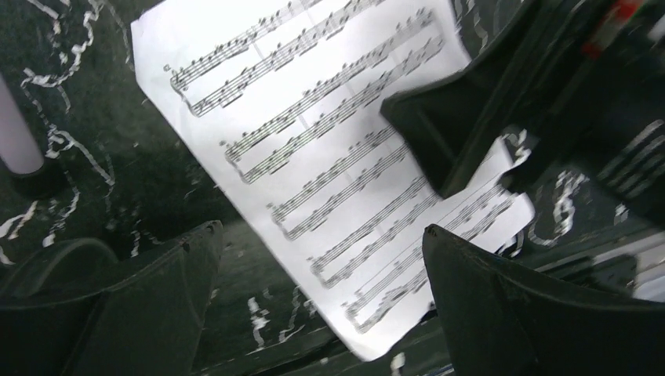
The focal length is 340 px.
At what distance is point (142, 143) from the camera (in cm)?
19.7

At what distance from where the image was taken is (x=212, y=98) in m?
0.206

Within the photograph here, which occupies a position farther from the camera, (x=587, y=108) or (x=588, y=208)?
(x=588, y=208)

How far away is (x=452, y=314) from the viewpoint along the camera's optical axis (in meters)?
0.115

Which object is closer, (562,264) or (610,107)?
(610,107)

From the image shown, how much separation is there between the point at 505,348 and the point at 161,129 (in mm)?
198

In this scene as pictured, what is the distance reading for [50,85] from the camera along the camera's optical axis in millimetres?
176

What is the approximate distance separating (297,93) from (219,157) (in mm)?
66

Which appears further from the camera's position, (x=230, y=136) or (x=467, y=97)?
(x=230, y=136)

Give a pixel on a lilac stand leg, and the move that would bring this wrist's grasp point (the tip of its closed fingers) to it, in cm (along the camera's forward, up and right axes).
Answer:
[16, 133], offset (2.6, 4.8, -16.0)

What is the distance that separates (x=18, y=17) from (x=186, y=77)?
8.0 cm

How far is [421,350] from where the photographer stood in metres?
0.315

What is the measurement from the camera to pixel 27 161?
18.0cm

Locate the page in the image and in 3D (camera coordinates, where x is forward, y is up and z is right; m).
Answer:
(314, 141), at (0.234, 0.034, -0.008)

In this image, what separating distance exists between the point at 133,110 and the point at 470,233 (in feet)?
0.908

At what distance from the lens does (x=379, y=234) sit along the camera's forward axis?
0.269 meters

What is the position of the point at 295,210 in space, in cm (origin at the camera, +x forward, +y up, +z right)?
(24.0, -1.3, -2.2)

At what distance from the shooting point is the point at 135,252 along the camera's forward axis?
208mm

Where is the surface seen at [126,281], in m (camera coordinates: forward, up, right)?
(0.082, -0.022, -0.049)
